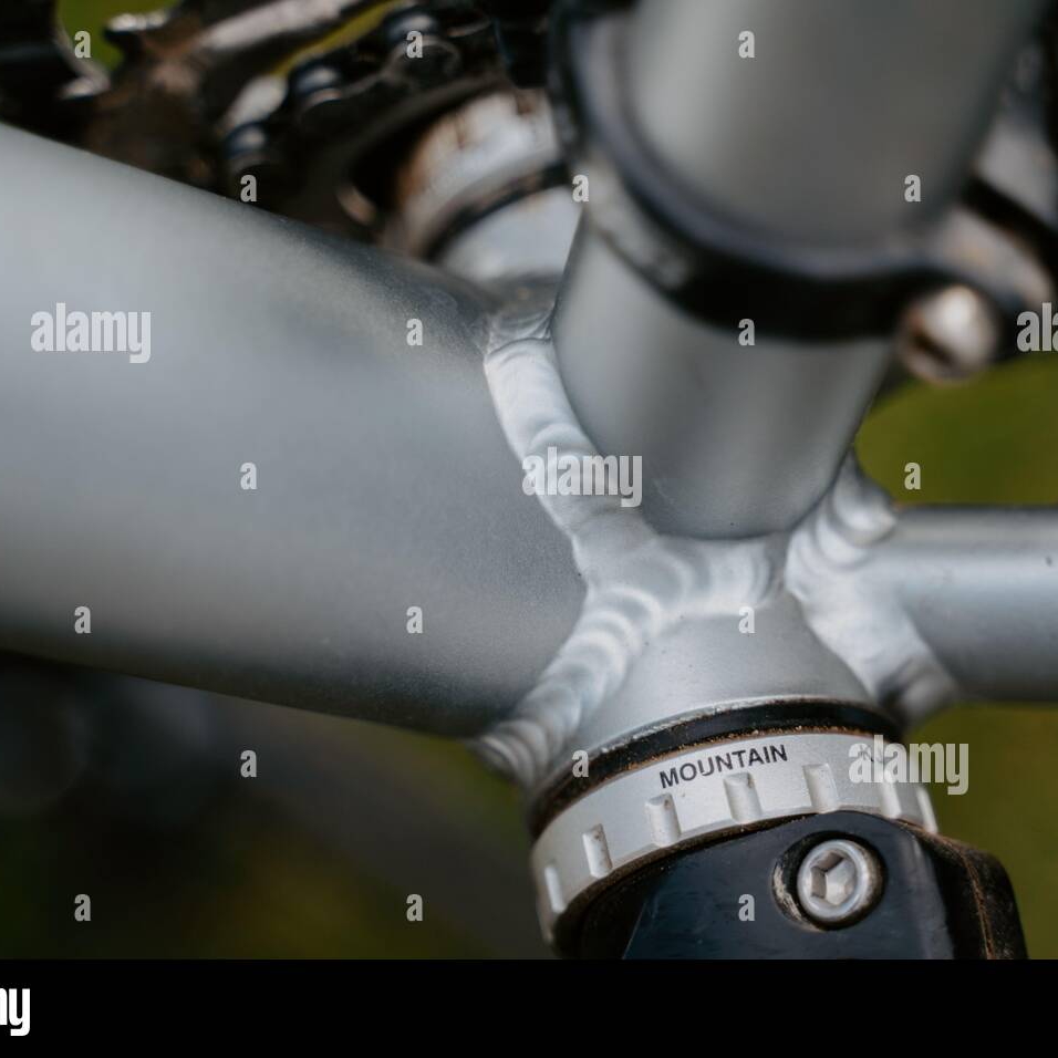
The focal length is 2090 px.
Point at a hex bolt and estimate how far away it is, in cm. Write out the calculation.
Position in the image: (947, 335)
Edges: (908, 369), (985, 302)
Size in the image = sqrt((985 - 908)**2 + (369 - 302)**2) = 102 px
Physical size ~ 1.1 cm
Depth = focal length * physical size / size in the image = 2090 * 1.1 / 102 = 22.5 cm
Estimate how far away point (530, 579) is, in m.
0.28
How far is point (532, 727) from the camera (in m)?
0.30
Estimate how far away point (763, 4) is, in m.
0.22
